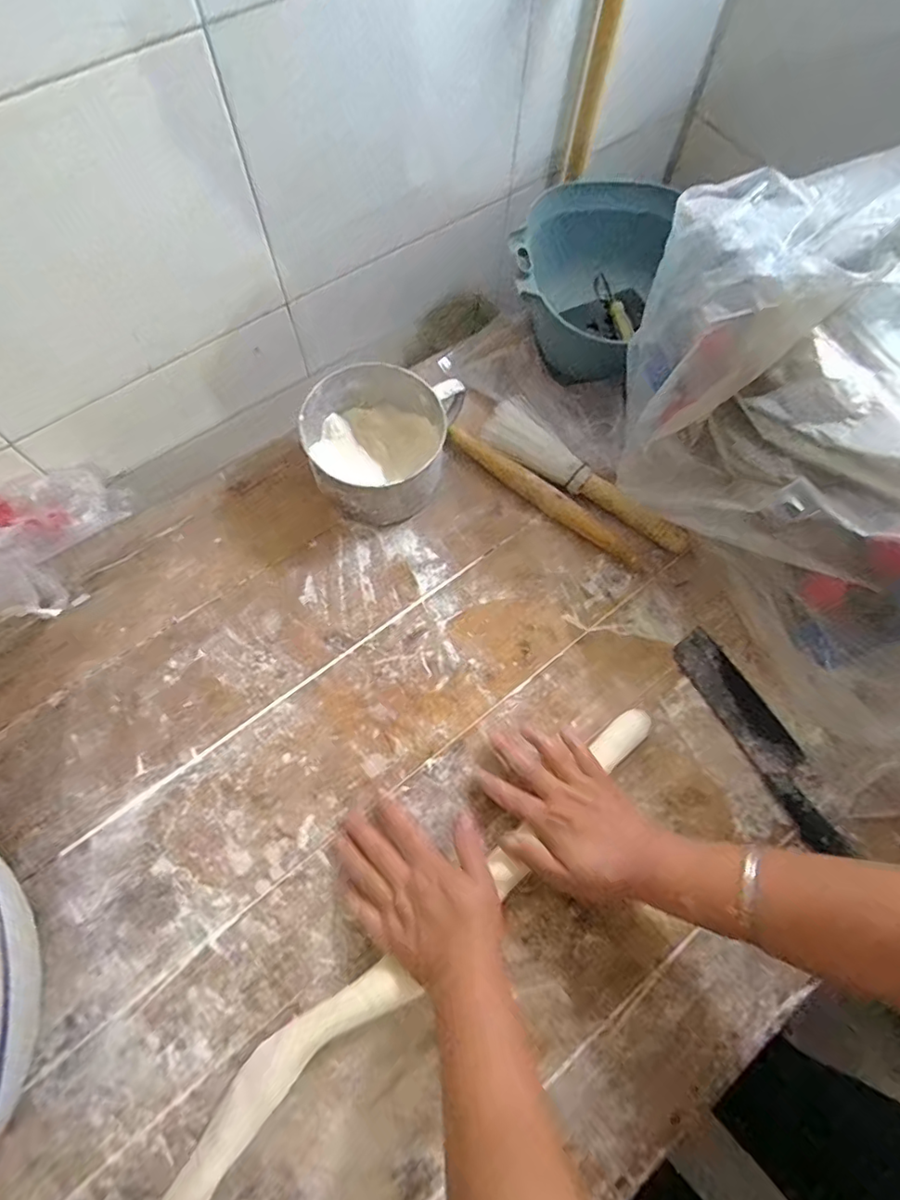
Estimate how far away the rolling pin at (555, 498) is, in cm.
62.3
